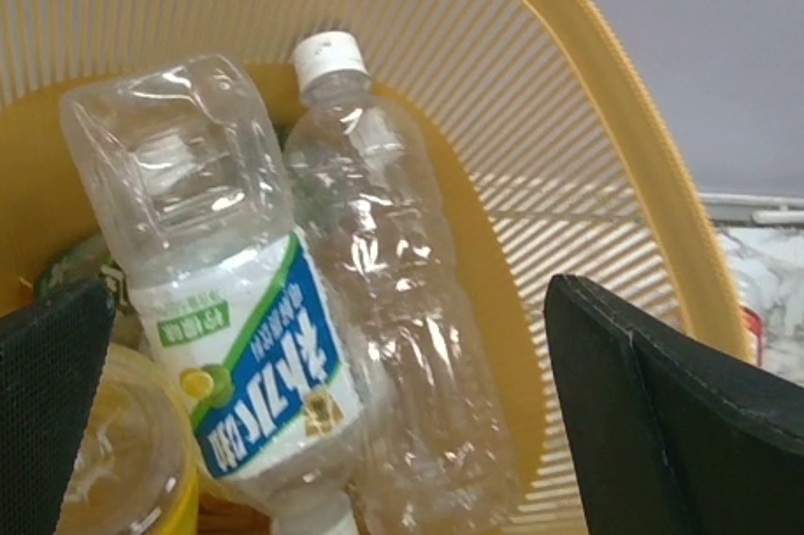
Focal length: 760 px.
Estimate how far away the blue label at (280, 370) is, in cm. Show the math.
Actual size ≈ 4.0 cm
Edge pixels: (232, 344), (333, 400)
Size in pixels = √((333 - 232)² + (400 - 344)²) = 115 px
Depth = focal length × actual size / size in pixels = 760 × 4.0 / 115 = 26.4 cm
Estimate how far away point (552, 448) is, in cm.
29.6
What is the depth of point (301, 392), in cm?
25.3
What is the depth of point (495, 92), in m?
0.329
